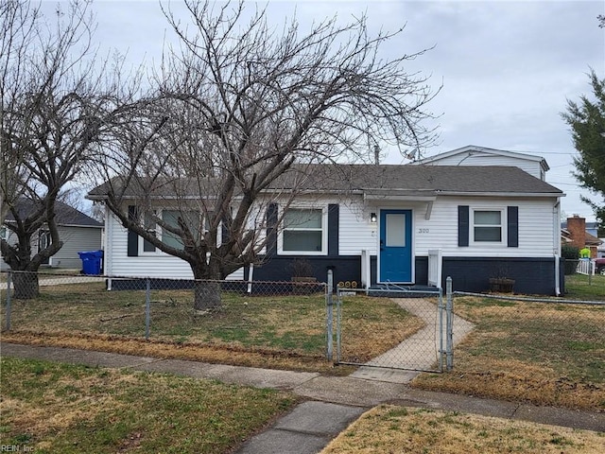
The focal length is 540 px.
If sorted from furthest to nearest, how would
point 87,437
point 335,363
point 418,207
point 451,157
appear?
point 451,157
point 418,207
point 335,363
point 87,437

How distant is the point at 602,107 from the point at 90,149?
13.7 meters

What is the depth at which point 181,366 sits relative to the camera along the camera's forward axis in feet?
22.6

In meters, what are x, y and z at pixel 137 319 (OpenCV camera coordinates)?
(-3.13, 1.75, 10.23)

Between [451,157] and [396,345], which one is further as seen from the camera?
[451,157]

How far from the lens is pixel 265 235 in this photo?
1339 centimetres

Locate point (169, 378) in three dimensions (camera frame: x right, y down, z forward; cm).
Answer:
(-153, 174, 618)

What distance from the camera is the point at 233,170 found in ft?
27.5

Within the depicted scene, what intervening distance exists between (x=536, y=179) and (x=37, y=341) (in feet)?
47.7

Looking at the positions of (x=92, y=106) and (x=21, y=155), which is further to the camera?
(x=92, y=106)

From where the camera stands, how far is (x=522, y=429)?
15.1 ft

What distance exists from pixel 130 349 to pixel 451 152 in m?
18.8

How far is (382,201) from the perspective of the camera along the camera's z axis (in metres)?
15.1

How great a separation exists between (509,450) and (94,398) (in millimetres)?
3911

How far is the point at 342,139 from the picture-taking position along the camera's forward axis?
8266 millimetres

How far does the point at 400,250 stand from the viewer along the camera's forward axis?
15.4 m

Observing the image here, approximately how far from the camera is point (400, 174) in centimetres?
1700

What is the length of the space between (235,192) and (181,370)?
6867 millimetres

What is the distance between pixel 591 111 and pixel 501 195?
3.53m

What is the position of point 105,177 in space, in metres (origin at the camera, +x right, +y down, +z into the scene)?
(-3.59, -0.90, 9.80)

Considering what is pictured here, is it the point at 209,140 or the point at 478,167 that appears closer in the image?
the point at 209,140

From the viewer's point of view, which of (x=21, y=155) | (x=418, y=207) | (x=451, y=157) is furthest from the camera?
(x=451, y=157)

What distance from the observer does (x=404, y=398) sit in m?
5.62
